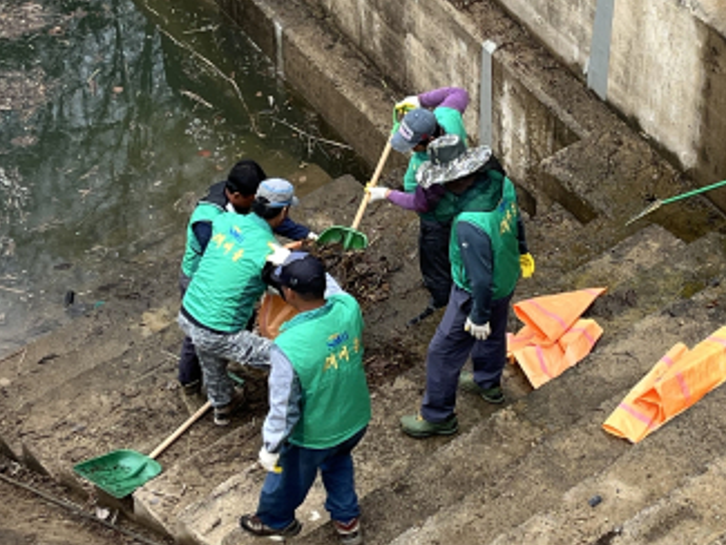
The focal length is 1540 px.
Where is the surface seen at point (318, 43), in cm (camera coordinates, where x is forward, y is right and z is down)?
(1086, -31, -161)

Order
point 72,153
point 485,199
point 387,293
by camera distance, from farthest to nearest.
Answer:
1. point 72,153
2. point 387,293
3. point 485,199

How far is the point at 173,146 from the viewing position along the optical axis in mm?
10492

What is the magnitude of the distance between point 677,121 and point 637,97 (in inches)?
13.5

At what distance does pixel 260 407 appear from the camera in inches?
301

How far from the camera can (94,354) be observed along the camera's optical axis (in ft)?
27.5

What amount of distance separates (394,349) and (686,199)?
6.32 feet

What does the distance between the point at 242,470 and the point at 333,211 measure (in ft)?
9.15

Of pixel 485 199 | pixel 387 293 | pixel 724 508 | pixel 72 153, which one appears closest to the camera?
pixel 724 508

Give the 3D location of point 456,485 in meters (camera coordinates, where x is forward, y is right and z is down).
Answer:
(6.52, 0.40, 0.90)

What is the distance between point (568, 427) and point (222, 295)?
1667mm

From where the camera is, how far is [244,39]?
1152 cm

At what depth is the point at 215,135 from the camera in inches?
417

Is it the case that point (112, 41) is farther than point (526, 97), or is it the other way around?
point (112, 41)

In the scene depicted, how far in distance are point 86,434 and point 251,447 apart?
1031 mm

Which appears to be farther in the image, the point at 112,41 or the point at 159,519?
the point at 112,41

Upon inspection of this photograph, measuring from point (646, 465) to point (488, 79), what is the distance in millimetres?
3985

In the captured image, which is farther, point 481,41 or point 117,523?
point 481,41

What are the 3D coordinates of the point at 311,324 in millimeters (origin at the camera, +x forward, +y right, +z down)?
(5813, -192, 197)

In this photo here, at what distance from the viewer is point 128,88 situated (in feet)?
35.9

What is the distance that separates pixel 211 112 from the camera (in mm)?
10789

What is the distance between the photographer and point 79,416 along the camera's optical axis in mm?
7886

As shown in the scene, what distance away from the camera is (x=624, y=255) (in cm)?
800
